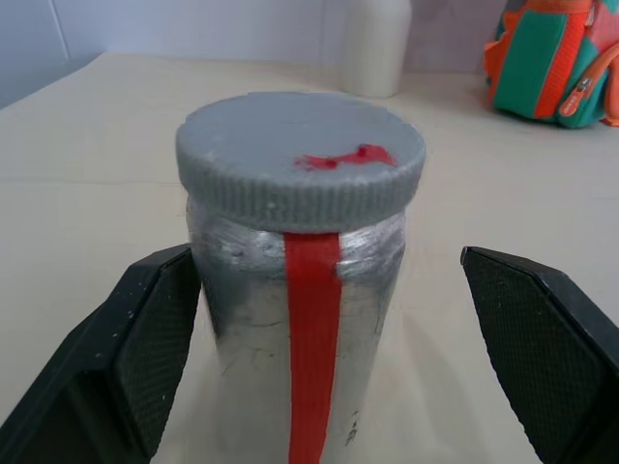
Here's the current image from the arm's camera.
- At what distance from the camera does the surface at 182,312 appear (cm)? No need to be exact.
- ~8 centimeters
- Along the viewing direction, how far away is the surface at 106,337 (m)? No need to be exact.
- ~0.06 meters
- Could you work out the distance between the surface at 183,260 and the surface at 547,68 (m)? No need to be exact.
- ~0.42 meters
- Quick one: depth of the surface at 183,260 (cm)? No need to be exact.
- ~8 centimeters
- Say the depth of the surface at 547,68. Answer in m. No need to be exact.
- ~0.37 meters
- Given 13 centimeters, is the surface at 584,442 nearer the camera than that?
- yes
